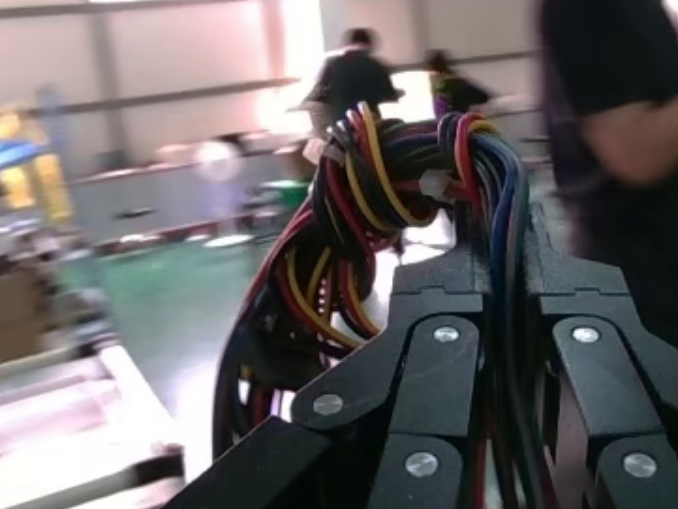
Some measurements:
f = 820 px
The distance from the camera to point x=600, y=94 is 1.16 m.
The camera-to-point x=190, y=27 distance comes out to 6.90 m.
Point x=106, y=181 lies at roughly 7.02 m from the camera.
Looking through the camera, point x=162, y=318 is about 5.11 m away.
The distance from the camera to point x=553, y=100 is 1.23 m.
